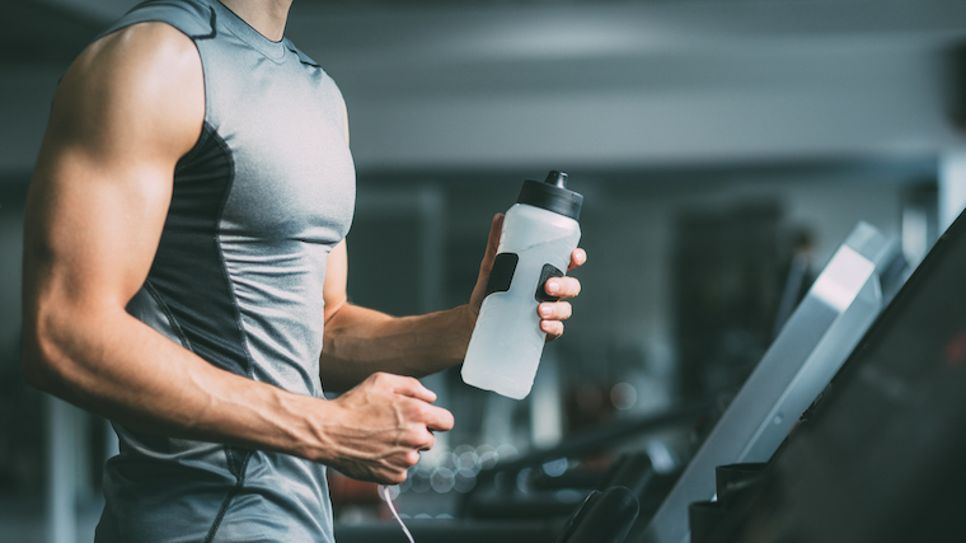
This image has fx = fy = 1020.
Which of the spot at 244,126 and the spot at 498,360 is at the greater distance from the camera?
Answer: The spot at 498,360.
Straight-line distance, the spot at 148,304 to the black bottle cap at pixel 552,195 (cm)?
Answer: 39.9 centimetres.
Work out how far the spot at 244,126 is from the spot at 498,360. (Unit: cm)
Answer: 34.8 centimetres.
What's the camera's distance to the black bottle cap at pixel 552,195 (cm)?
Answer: 102.1 centimetres.
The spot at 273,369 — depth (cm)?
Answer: 98.3 centimetres.
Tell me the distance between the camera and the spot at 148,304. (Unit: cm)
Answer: 93.2 centimetres.
